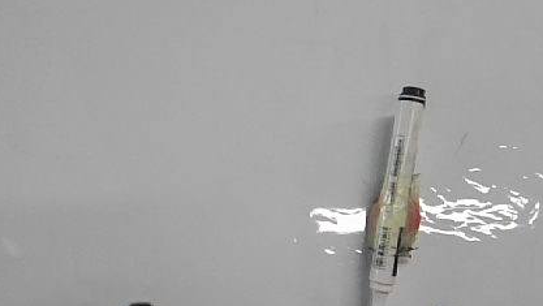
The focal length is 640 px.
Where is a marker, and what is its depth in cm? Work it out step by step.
Pixel: (395, 206)
Edges: (391, 290), (403, 87)
Span in pixels = √((403 - 391)² + (290 - 87)²) = 203 px
Real span ≈ 11.3 cm
Distance from the camera = focal length × real span / span in pixels = 640 × 11.3 / 203 = 35.6 cm
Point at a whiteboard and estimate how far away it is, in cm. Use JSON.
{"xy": [141, 80], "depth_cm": 38.0}
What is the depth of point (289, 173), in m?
0.379
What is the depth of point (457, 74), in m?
0.389
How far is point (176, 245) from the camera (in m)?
0.373
